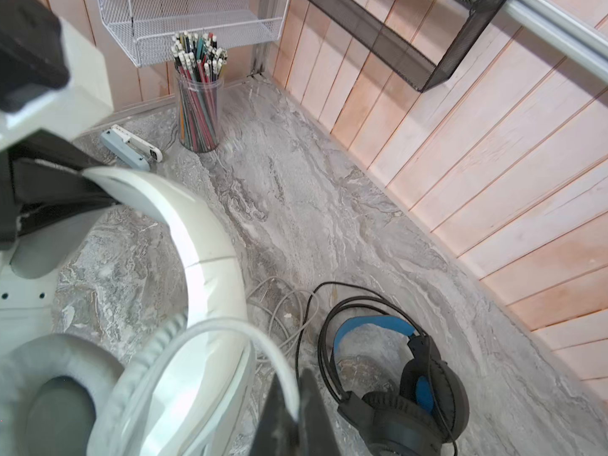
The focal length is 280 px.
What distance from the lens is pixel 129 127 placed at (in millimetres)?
552

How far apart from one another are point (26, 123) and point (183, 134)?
493 millimetres

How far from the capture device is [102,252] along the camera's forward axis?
1.388 ft

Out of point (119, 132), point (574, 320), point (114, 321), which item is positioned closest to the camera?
point (114, 321)

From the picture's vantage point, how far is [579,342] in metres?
0.59

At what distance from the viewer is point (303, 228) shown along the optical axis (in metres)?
0.56

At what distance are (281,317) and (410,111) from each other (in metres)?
0.47

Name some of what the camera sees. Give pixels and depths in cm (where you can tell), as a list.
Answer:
- black headphones (410,409): 36.6 cm
- table (278,309): 46.6 cm
- white cable (213,325)
- upright ear cup (169,404): 12.8 cm

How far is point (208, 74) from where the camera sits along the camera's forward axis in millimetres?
449

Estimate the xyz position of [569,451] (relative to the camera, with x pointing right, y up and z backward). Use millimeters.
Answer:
(450, -354, -509)

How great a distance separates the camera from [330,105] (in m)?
0.72

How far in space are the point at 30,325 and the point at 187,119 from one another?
0.42 metres

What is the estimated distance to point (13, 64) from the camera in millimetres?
82

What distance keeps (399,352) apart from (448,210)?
321 mm

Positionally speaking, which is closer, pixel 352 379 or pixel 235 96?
pixel 352 379

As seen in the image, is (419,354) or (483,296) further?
(483,296)

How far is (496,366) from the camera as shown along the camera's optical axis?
54.5cm

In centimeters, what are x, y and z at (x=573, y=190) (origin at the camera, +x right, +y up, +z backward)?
(44.7, 5.8, -49.2)
